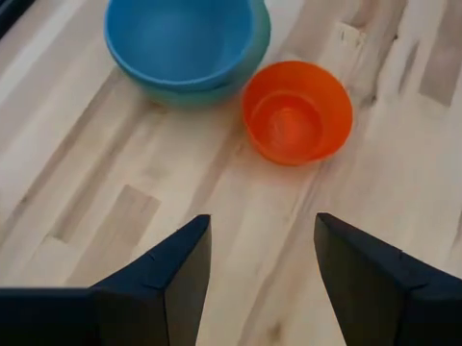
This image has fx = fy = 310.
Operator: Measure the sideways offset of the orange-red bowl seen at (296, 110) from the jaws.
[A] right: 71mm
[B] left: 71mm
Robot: [A]
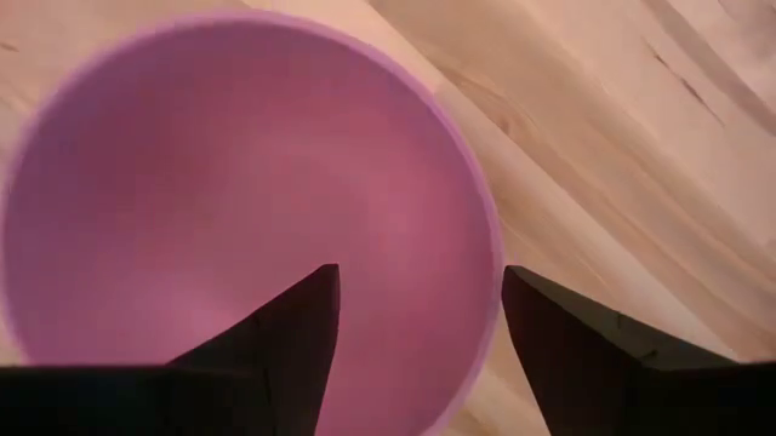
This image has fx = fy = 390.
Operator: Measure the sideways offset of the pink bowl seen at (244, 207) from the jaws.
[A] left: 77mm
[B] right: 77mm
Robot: [A]
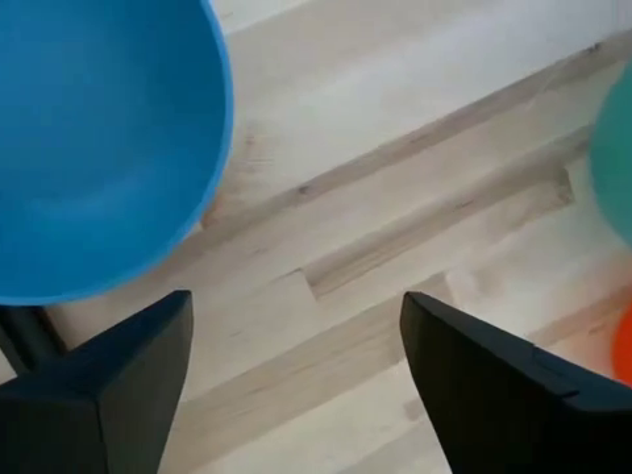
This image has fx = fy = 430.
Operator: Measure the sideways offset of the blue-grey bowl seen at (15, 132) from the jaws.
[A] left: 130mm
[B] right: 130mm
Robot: [A]
